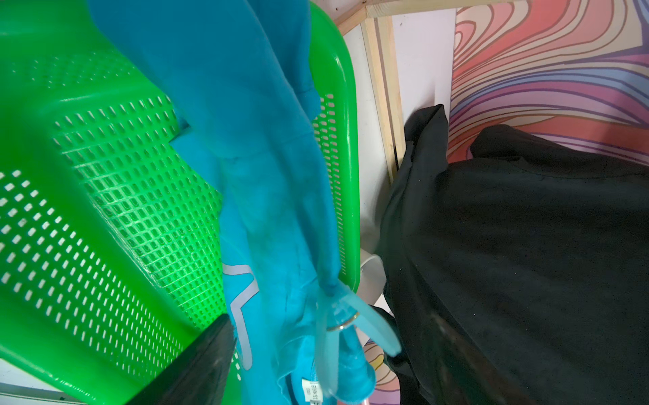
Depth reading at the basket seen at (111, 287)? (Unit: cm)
19.6 cm
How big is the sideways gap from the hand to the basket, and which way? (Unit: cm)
18.6 cm left
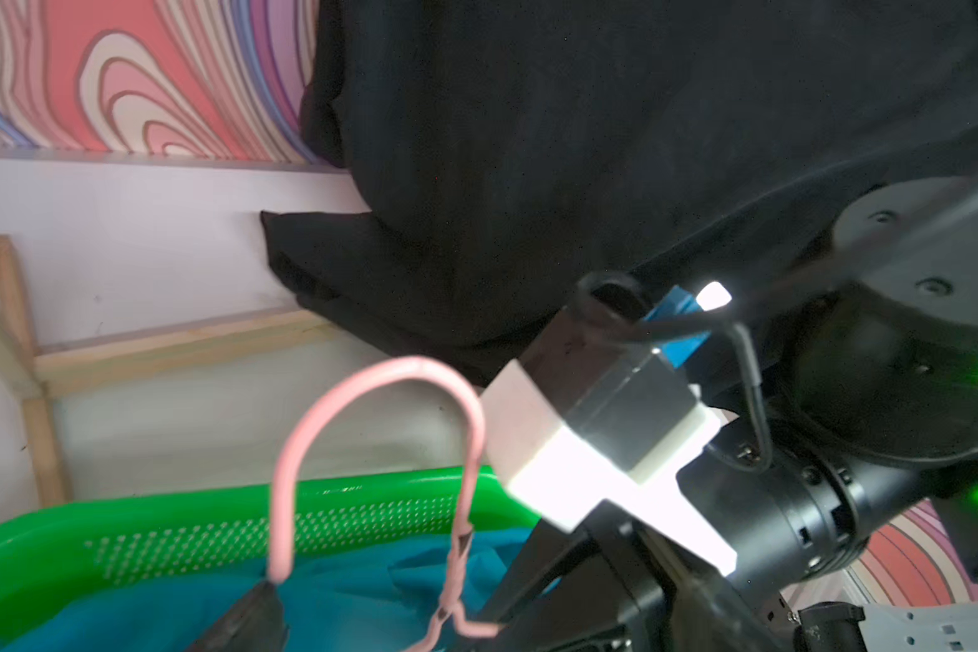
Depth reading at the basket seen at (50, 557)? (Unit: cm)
22.2 cm
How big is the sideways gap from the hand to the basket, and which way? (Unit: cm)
22.6 cm left
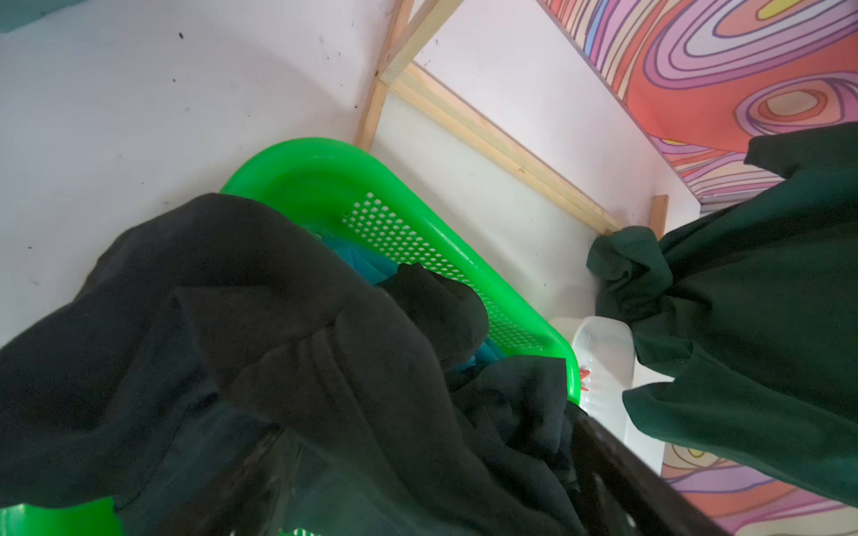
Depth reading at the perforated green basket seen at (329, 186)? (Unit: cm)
21.8 cm
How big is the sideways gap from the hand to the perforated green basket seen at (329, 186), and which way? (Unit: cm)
7.4 cm left
